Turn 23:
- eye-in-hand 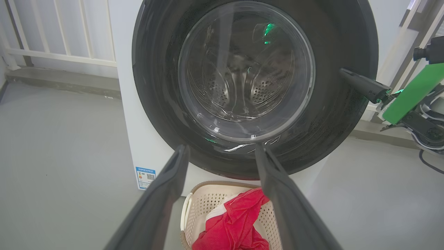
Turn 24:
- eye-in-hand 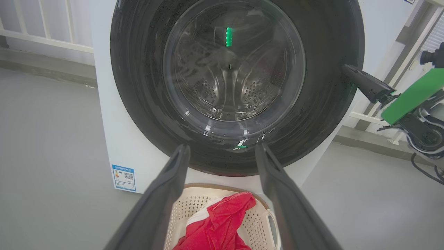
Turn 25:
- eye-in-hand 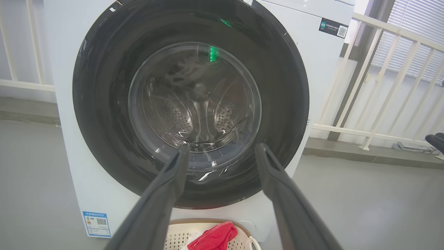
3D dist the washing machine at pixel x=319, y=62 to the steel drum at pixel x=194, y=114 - 314 millimetres
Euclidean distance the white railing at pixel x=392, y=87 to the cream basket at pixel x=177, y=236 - 1794 millimetres
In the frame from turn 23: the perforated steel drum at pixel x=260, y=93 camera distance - 435 millimetres
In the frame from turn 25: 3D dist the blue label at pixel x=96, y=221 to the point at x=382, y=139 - 2125 millimetres
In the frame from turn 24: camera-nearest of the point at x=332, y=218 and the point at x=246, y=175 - the point at x=246, y=175
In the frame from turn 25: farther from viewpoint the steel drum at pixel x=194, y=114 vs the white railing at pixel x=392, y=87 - the white railing
